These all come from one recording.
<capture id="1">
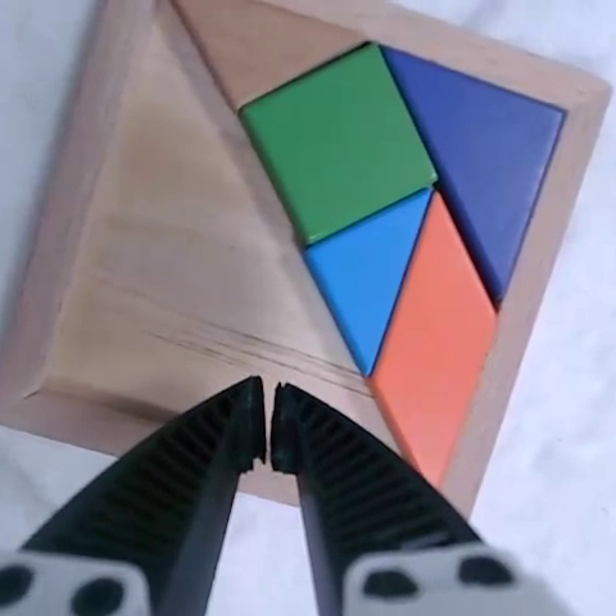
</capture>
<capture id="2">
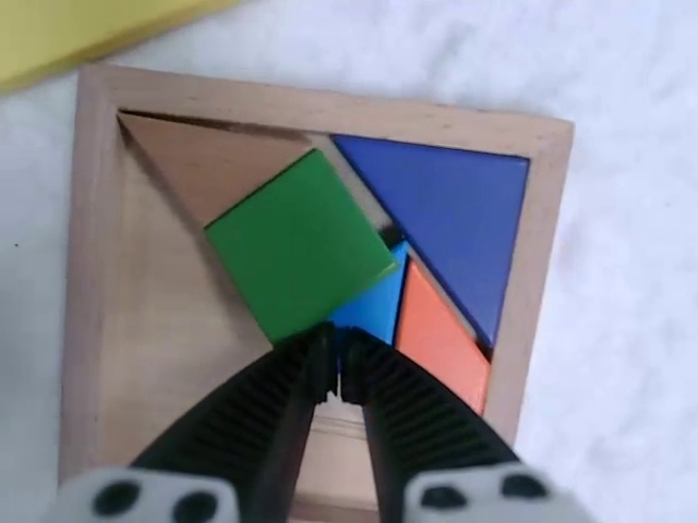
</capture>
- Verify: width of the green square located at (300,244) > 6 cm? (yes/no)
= no
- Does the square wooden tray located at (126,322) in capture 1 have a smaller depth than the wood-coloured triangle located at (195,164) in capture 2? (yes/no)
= no
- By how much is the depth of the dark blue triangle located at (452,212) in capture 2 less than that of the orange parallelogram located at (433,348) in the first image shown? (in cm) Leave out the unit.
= 2.1
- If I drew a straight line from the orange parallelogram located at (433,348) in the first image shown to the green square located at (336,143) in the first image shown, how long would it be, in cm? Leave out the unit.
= 5.3
